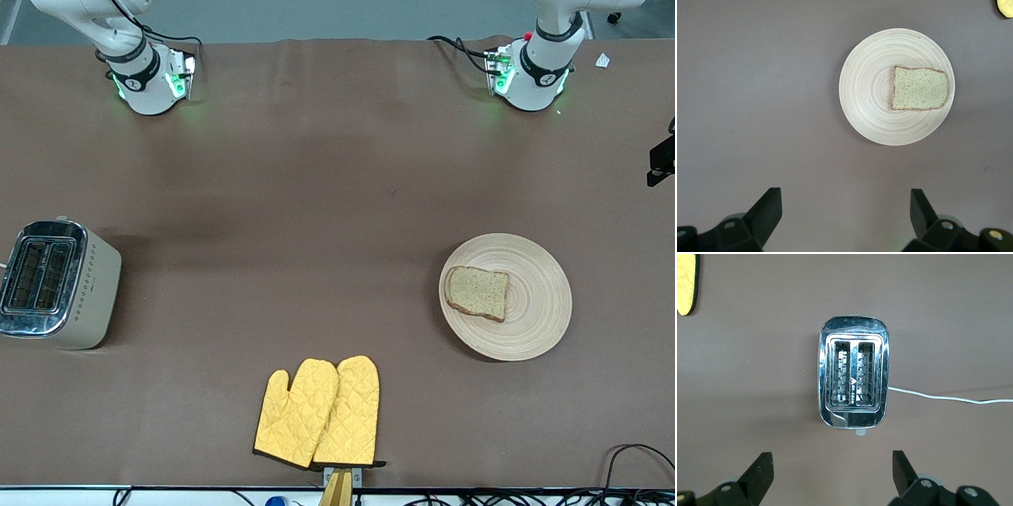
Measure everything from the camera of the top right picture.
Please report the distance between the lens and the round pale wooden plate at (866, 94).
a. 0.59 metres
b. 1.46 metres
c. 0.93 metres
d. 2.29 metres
a
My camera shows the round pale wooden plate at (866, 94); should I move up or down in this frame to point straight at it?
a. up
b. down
a
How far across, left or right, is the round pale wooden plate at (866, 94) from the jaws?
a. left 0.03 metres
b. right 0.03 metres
b
